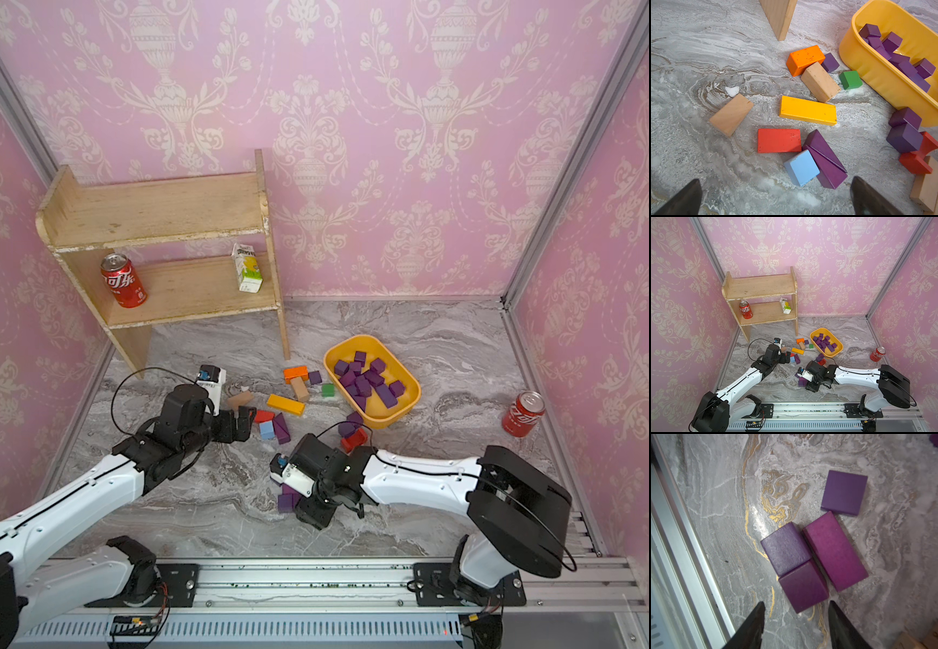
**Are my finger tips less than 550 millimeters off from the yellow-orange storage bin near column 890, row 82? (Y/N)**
Y

